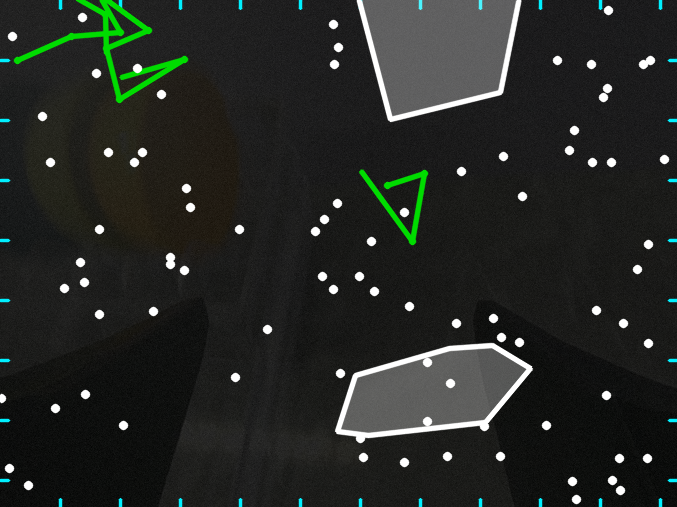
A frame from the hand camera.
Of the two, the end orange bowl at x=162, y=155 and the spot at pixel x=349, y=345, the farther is the spot at pixel x=349, y=345.
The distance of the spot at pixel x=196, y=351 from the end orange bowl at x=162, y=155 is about 0.14 meters.
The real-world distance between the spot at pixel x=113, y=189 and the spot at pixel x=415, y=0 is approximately 0.25 meters.
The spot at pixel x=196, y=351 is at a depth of 0.14 meters.
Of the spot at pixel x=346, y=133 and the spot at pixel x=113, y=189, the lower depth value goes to the spot at pixel x=113, y=189.
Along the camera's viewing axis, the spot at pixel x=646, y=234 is 0.43 meters out.
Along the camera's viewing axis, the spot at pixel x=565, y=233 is 0.45 meters out.
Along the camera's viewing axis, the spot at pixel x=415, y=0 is 0.34 meters out.
